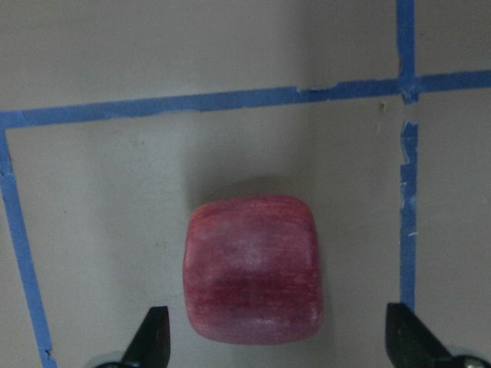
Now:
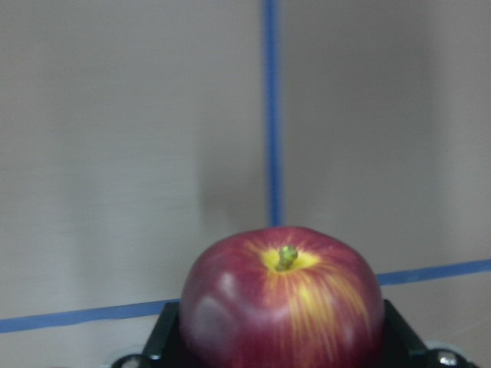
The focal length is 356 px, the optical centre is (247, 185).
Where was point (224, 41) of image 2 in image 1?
out of view
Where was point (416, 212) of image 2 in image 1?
out of view
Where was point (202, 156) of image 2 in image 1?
out of view
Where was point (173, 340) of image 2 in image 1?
on the gripper
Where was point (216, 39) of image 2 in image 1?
out of view
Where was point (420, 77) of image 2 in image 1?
out of view
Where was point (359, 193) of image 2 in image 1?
out of view
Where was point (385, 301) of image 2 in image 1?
on the gripper
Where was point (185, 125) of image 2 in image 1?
out of view
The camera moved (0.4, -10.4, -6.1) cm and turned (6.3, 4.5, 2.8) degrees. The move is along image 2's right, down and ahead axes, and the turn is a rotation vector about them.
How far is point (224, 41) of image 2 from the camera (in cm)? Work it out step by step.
Same point in image 1: out of view, so can't triangulate
Estimated depth ≈ 24.9 cm
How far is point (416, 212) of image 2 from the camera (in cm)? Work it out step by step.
Same point in image 1: out of view, so can't triangulate
Estimated depth ≈ 27.7 cm
